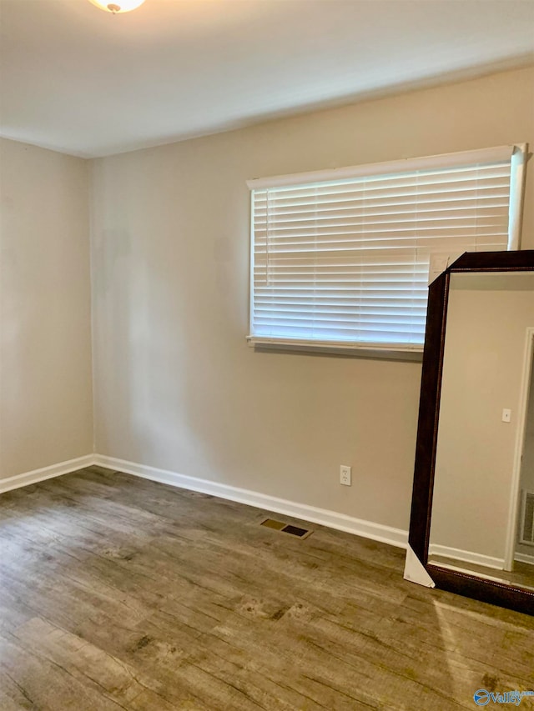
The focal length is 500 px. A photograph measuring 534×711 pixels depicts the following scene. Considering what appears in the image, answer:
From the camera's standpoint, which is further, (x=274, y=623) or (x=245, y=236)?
(x=245, y=236)

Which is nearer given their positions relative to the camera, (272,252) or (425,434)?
(425,434)

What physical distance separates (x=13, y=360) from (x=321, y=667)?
2991 millimetres

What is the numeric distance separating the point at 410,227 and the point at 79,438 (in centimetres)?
313

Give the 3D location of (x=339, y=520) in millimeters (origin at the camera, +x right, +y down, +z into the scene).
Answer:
(449, 1029, 3100)

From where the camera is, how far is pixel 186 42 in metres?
2.16

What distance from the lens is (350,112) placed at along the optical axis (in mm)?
2863

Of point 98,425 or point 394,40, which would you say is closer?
point 394,40

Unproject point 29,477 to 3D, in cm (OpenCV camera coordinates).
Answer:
(-182, 94, 383)

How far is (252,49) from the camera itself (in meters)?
2.22

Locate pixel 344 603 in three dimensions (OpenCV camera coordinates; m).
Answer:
(0.36, 1.16, 2.33)

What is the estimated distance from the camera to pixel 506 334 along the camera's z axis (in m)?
2.31

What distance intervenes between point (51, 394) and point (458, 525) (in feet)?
10.2

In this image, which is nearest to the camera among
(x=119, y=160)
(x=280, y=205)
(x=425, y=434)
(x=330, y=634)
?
(x=330, y=634)

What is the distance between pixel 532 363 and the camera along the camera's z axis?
7.44 ft

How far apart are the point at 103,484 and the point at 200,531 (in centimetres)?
115

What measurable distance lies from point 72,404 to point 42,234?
1.38m

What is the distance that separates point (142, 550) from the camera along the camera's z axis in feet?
9.22

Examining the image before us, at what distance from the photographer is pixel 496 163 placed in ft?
8.10

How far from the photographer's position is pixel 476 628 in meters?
2.15

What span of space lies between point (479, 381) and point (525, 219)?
0.82 m

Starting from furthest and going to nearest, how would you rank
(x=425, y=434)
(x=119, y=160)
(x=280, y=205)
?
(x=119, y=160), (x=280, y=205), (x=425, y=434)

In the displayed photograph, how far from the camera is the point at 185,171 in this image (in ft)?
11.6
